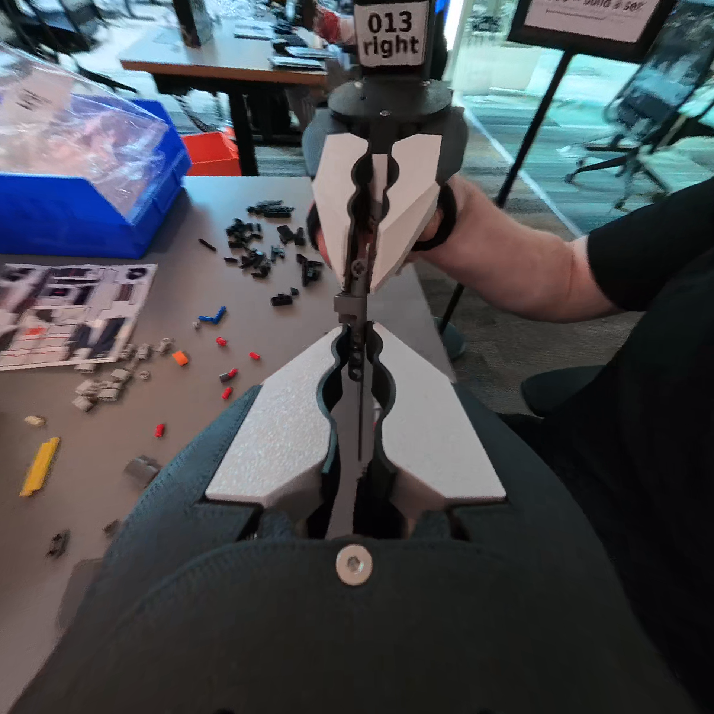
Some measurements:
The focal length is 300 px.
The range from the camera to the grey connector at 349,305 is 0.132 meters.
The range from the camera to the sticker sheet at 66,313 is 0.318 meters.
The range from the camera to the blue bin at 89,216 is 0.316 meters.
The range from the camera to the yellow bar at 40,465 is 0.230 meters.
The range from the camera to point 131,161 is 0.373 meters.
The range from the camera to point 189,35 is 1.216 meters.
